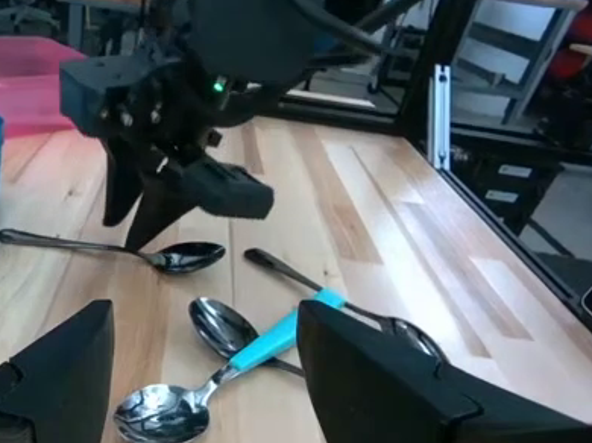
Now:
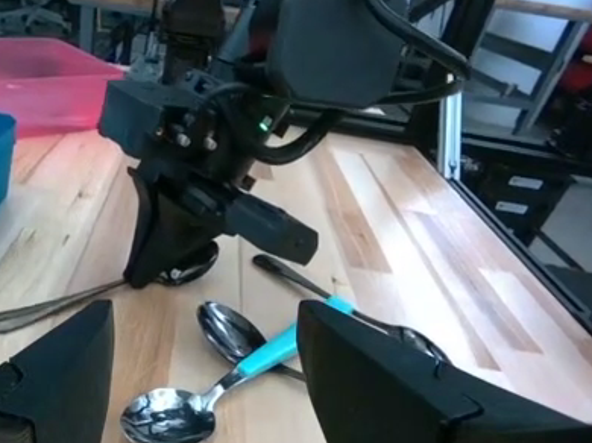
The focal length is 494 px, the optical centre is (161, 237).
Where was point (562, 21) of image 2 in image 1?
[549, 10]
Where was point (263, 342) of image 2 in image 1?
[255, 336]
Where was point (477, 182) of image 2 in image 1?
[467, 172]
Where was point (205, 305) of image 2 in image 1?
[197, 301]
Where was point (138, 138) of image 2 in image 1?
moved
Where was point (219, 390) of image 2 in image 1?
[212, 386]
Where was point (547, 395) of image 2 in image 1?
[537, 381]
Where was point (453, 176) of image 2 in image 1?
[442, 166]
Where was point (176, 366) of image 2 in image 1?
[169, 362]
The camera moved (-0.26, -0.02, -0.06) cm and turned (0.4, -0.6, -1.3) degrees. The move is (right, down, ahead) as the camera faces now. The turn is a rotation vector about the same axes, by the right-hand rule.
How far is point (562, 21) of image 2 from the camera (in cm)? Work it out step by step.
In image 1: (549, 10)
Lens distortion: small
With the camera's turn undone = (549, 10) rotated by (-0.4, 0.6, 1.3) degrees = (561, 21)
Disparity in x = 561 - 562 = -1 px, too small to triangulate
Estimated depth ≈ 332.6 cm
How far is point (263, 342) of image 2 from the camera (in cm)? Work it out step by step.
In image 1: (255, 336)
Lens distortion: small
With the camera's turn undone = (255, 336) rotated by (-0.4, 0.6, 1.3) degrees = (258, 342)
Disparity in x = 258 - 263 = -5 px, too small to triangulate
Estimated depth ≈ 29.8 cm
